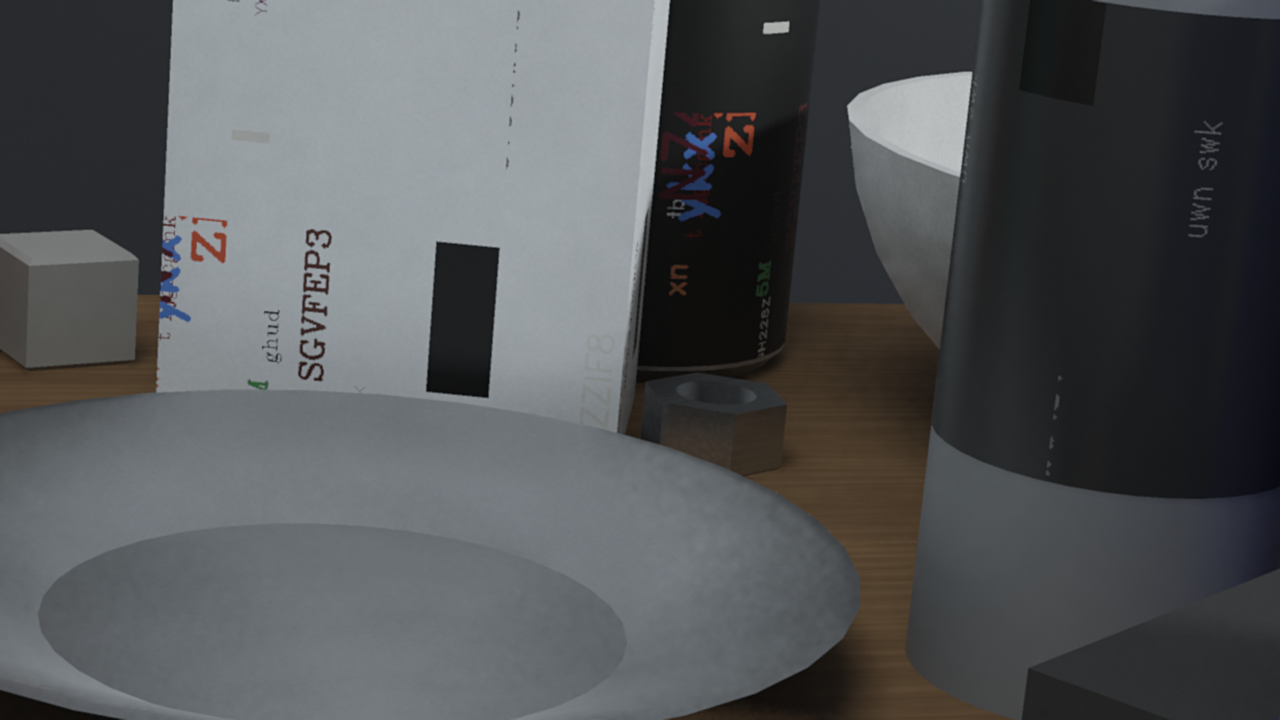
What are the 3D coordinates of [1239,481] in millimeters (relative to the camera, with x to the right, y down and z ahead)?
(93, 19, 447)

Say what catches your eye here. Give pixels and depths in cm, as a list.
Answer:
- nut (717, 420): 56.5 cm

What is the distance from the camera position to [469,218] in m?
0.544

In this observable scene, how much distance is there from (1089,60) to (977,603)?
89mm

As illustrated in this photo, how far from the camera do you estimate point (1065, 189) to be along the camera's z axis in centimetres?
43.6

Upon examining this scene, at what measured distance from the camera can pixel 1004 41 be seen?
17.41 inches

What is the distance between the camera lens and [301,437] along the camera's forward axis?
525 mm

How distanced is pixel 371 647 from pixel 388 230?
0.117 m

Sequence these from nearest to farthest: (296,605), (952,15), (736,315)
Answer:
(296,605) < (736,315) < (952,15)

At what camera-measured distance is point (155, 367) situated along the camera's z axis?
0.609 metres

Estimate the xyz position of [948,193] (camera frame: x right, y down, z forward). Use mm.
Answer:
(58, -31, 541)

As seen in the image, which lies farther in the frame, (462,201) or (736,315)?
(736,315)

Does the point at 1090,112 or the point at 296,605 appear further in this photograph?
the point at 296,605

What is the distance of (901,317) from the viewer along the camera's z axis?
0.709 m

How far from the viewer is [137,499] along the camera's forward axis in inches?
19.65

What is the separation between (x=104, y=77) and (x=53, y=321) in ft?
1.120

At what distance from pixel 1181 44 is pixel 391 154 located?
17.3 cm

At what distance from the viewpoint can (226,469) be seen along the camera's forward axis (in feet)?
1.683
